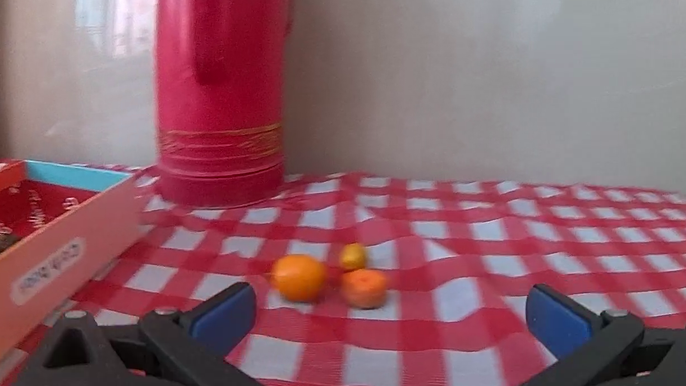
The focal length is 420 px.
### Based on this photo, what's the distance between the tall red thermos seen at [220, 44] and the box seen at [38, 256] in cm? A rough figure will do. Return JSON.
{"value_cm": 25}

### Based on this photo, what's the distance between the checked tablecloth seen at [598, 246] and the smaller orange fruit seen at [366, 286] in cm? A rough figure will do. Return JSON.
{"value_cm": 25}

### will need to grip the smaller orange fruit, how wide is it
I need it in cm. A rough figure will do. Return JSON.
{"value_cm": 3}

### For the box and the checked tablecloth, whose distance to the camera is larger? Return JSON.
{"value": "checked tablecloth"}

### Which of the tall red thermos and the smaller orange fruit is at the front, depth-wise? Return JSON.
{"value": "smaller orange fruit"}

